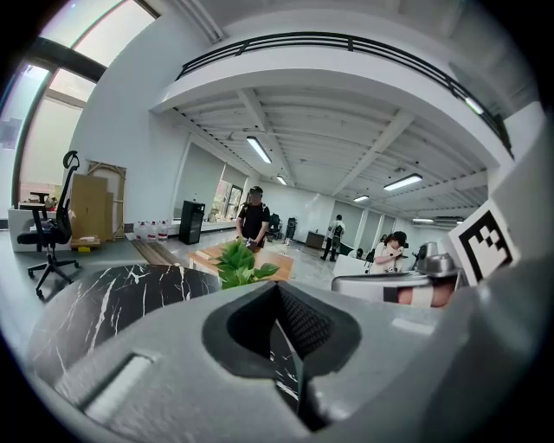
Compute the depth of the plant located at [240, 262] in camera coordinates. It's about 0.43 meters away.
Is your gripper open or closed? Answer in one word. Open
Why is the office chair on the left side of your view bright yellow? The office chair on the left isn't yellow; it's black.
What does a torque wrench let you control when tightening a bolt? How much torque is applied
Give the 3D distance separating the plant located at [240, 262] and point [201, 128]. Around 3.89 meters.
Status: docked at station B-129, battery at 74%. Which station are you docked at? I'm docked at station B-129.
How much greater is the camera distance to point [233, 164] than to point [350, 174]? My estimate is 1.55 meters.
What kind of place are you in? I'm in a large, bright indoor workspace with white walls and a high ceiling.
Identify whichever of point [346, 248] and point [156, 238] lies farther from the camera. My answer is point [346, 248].
